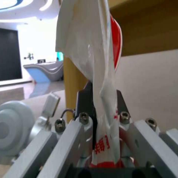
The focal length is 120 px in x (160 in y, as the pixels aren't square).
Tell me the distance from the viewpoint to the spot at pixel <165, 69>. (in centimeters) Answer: Close to 89.0cm.
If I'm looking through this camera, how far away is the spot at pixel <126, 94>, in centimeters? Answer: Somewhere near 111.8cm.
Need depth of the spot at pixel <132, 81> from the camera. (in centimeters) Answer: Roughly 106.4cm.
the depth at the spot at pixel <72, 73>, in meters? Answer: Approximately 0.675m.
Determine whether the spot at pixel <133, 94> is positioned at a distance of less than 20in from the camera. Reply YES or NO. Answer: NO.
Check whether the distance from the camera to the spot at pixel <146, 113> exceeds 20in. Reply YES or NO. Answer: YES.
